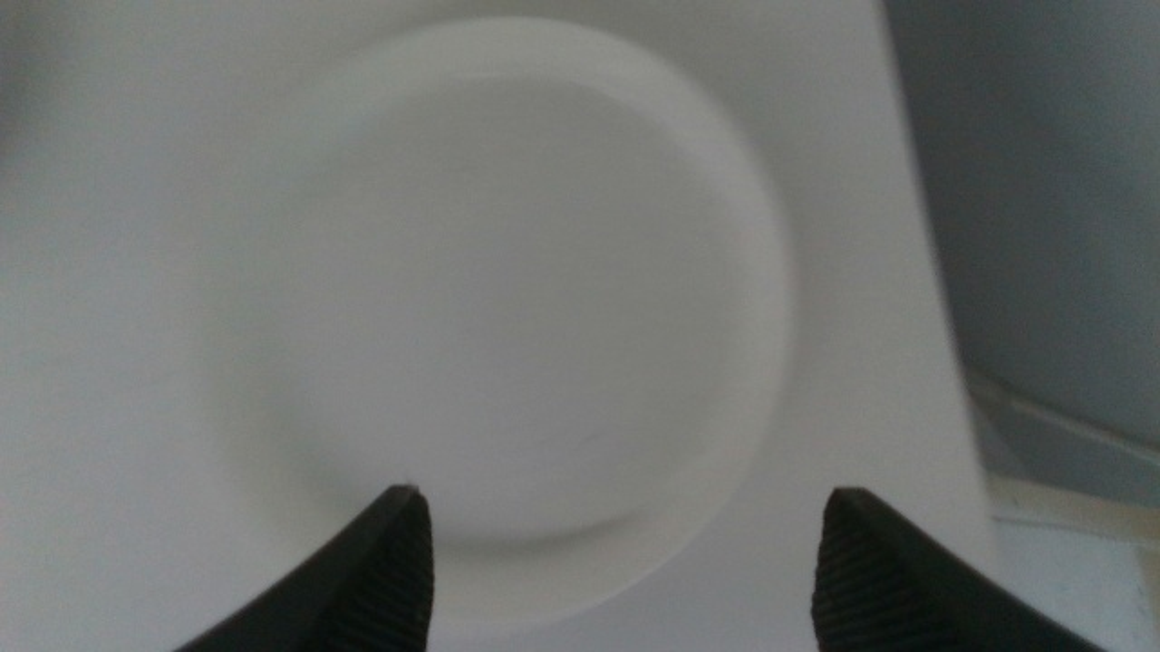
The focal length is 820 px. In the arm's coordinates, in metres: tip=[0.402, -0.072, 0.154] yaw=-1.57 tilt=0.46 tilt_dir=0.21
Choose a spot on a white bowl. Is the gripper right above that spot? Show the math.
White bowl: pixel (526, 306)
Where the gripper would land: (647, 465)
Gap right in the picture ≈ -0.040 m
Gap up in the picture ≈ 0.052 m
Picture right, in the arm's axes = (cos(yaw), sin(yaw)) = (cos(-1.57), sin(-1.57)) = (0.001, -1.000)
Picture up, in the arm's axes = (-sin(yaw), cos(yaw)) = (1.000, 0.001)
Move = gap right × picture right + gap up × picture up = -0.040 × (0.001, -1.000) + 0.052 × (1.000, 0.001) = (0.052, 0.040) m
Target = tip + move = (0.402, -0.072) + (0.052, 0.040) = (0.454, -0.032) m
Length of the move = √(0.052² + 0.040²) = 0.066 m
Lined up (within 0.02 m)? 0.066 ≥ 0.02, so no
